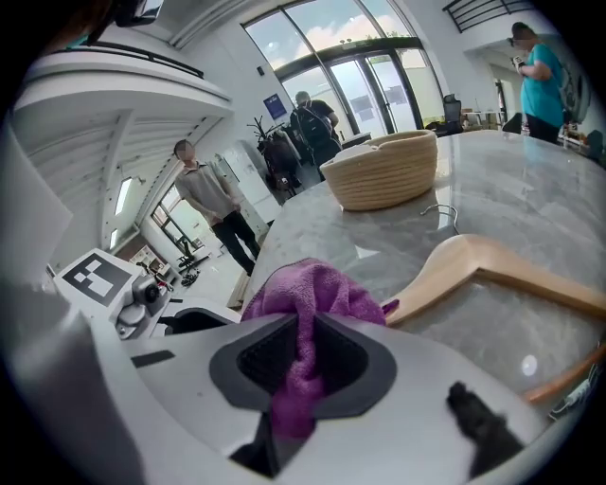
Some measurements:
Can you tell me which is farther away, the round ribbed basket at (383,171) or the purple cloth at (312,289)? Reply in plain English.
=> It's the round ribbed basket.
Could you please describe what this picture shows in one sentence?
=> A gripper holds a purple cloth beside a grey marbled table with a woven basket and a wooden hanger on it, while three people stand in a bright room with tall windows behind.
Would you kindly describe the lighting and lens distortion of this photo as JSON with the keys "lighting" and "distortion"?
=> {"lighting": "bright daylight from large windows", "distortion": "strong fisheye curvature with dark corners"}
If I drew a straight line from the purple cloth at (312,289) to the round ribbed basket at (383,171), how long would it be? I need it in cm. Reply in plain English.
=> I get 18.8 centimeters.
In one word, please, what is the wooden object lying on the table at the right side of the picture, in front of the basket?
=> Hanger
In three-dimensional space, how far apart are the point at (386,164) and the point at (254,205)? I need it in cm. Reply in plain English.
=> Roughly 299.4 centimeters.
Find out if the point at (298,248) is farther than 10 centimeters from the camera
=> Yep.
